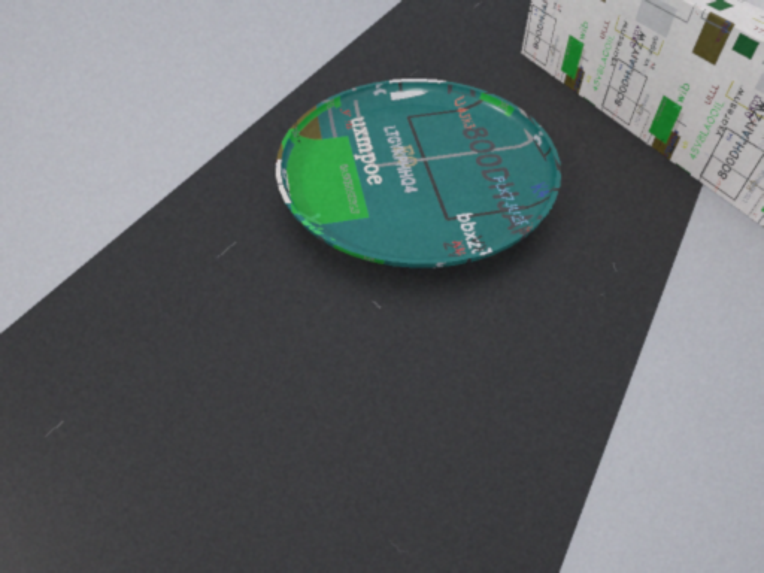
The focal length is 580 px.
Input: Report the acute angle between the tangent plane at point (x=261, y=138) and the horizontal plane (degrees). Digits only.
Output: 0
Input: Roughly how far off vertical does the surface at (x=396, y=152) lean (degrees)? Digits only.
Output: 90
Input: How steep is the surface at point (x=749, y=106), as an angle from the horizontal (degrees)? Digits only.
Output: 90
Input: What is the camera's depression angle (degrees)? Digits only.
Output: 51
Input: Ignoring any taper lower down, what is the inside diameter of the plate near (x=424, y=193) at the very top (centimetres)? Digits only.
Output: 13
